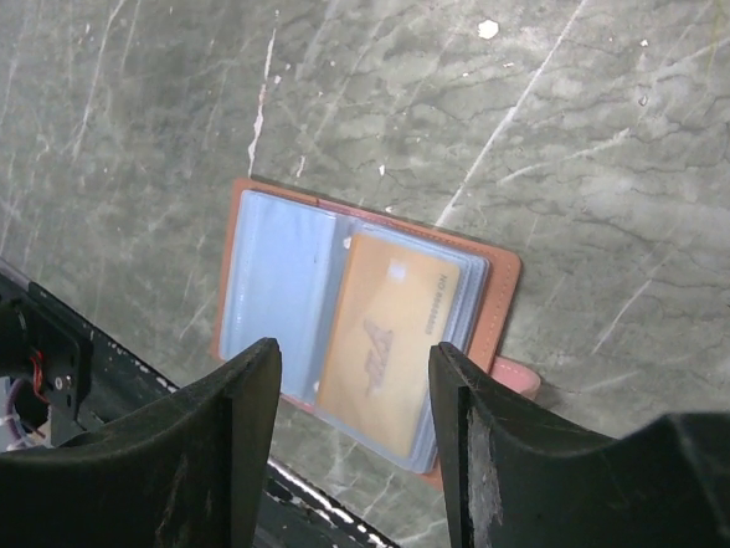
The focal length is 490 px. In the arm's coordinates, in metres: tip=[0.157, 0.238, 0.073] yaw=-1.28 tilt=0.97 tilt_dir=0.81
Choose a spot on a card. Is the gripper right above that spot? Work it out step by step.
Card: at (397, 288)
Where the gripper would land: (443, 325)
Gap right in the image ≈ -0.021 m
Gap up in the image ≈ 0.014 m
Image right, in the arm's axes = (cos(yaw), sin(yaw)) = (cos(-1.28), sin(-1.28)) = (0.287, -0.958)
Image up, in the arm's axes = (-sin(yaw), cos(yaw)) = (0.958, 0.287)
Move = gap right × image right + gap up × image up = -0.021 × (0.287, -0.958) + 0.014 × (0.958, 0.287) = (0.007, 0.024) m
Goal = tip + move = (0.157, 0.238) + (0.007, 0.024) = (0.164, 0.262) m
Distance to move = √(0.007² + 0.024²) = 0.025 m
Lined up (within 0.02 m)? 0.025 ≥ 0.02, so no
